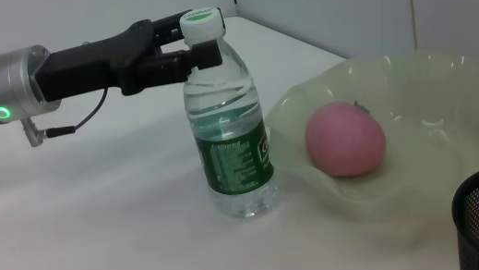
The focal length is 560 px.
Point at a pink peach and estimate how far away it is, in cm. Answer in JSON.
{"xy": [345, 139], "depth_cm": 46.1}
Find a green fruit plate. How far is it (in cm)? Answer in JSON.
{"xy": [414, 84], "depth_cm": 52.7}
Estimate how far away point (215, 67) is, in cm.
42.6
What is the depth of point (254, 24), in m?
0.87
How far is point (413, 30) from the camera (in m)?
0.57
